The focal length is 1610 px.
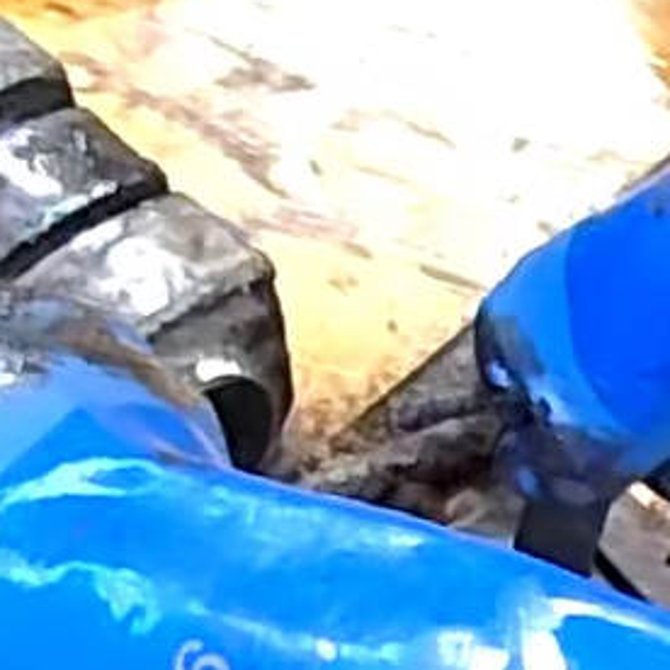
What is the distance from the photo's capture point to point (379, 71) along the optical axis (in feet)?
2.943

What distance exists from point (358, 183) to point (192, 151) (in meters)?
0.091

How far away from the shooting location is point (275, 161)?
0.866 metres

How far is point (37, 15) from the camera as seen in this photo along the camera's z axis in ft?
3.098

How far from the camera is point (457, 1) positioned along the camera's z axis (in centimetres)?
91.5

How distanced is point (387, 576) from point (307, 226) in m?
0.651

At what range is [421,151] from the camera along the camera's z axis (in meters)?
0.860

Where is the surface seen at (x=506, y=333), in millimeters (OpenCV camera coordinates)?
(53, 0, 496)

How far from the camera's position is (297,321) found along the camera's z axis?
0.810 metres

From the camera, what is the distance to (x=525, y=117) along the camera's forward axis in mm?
863

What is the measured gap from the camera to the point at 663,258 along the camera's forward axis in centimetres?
42.2

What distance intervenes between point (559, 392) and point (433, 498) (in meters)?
0.252

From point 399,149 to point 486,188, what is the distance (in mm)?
55

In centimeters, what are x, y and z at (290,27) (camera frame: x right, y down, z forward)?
(-2.6, -17.7, 92.2)

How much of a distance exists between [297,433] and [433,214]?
14.5 centimetres

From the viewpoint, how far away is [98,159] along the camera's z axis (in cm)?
67.7

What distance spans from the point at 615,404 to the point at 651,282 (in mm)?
55

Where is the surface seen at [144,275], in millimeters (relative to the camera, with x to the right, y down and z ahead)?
(-75, -24, 635)
